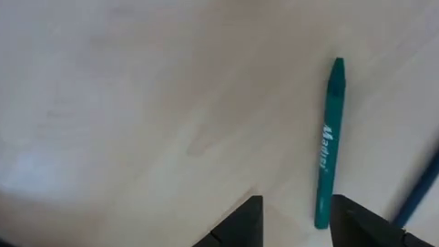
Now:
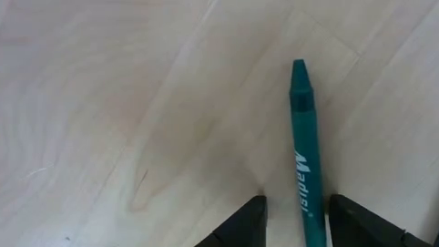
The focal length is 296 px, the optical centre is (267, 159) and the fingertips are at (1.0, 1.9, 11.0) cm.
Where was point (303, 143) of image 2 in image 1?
[331, 118]
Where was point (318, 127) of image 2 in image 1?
[344, 107]
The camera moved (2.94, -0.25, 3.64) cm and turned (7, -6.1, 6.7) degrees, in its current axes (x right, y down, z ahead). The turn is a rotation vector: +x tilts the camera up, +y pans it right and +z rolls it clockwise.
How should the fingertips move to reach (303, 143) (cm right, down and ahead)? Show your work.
In image 1: (331, 118)
Lens distortion: small
Corrected for the turn = (331, 118) rotated by (-7, 6.1, -6.7) degrees = (361, 145)
Parallax in x = 361 − 303 = 58 px
Pixels from centre = 361 − 267 = 94 px
Depth = (focal length × move right − pixels from centre × move ahead) ÷ parallax = (296 × 2.94 − 94 × 3.64) ÷ 58 = (870.24 − 342.16) ÷ 58 = 528.08 ÷ 58 = 9.1 cm
Right of the camera = (x − centre x) × depth ÷ focal length = (303 − 267) × 9.1 ÷ 296 = 1.1 cm
Down from the camera = (y − centre y) × depth ÷ focal length = (143 − 159) × 9.1 ÷ 296 = -0.5 cm
Offset = (right, down, depth) − fingertips = (1.1, -0.5, 9.1) − (1.0, 1.9, 11.0) = (0.1, -2.4, -1.9) cm
If I closed now, would that point be between the fingertips? no
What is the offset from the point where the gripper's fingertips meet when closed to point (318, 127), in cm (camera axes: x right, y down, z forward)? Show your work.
In image 1: (344, 107)
Lens distortion: small
Corrected for the turn = (344, 107) rotated by (-7, 6.1, -6.7) degrees = (372, 132)
Parallax in x = 372 − 318 = 54 px
Pixels from centre = 372 − 267 = 105 px
Depth = (focal length × move right − pixels from centre × move ahead) ÷ parallax = (296 × 2.94 − 105 × 3.64) ÷ 54 = (870.24 − 382.2) ÷ 54 = 488.04 ÷ 54 = 9.0 cm
Right of the camera = (x − centre x) × depth ÷ focal length = (318 − 267) × 9.0 ÷ 296 = 1.6 cm
Down from the camera = (y − centre y) × depth ÷ focal length = (127 − 159) × 9.0 ÷ 296 = -1.0 cm
Offset = (right, down, depth) − fingertips = (1.6, -1.0, 9.0) − (1.0, 1.9, 11.0) = (0.6, -2.9, -2.0) cm
If I closed now, would that point be between the fingertips? no
